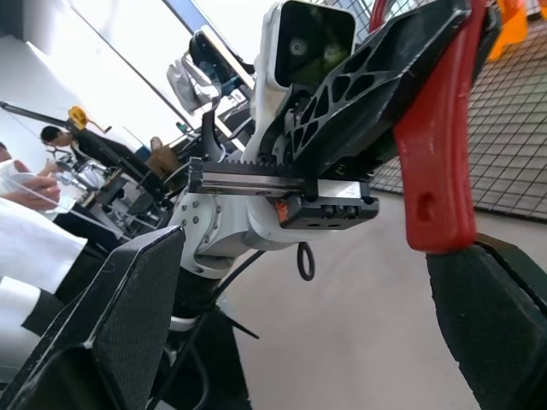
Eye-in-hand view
1. Where along the depth axis is pixel column 310, row 192, counting from the camera, in millimetres?
126
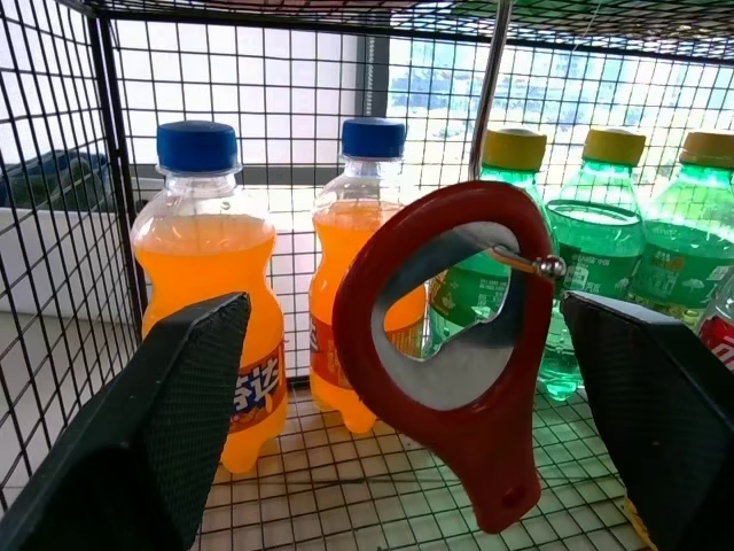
2. Where along the depth axis is the red bottle opener at pixel column 459, row 357, counting from the camera, in millimetres?
104
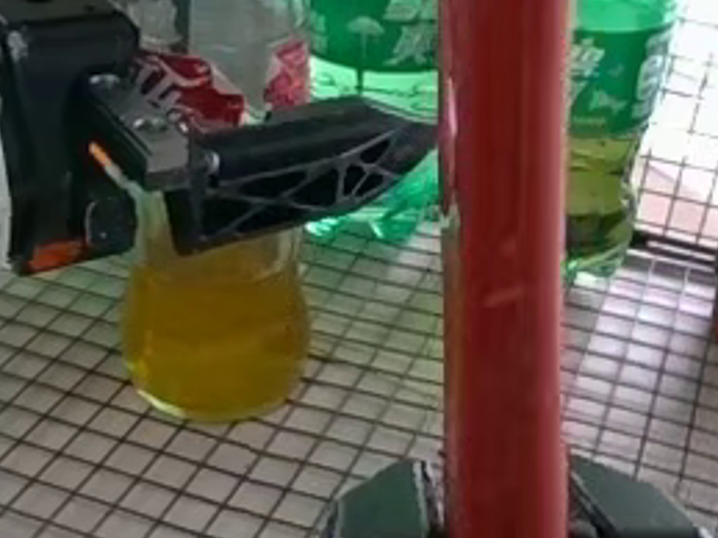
3. Where along the depth axis is pixel column 151, row 320, counting from the camera, in millimetres?
292
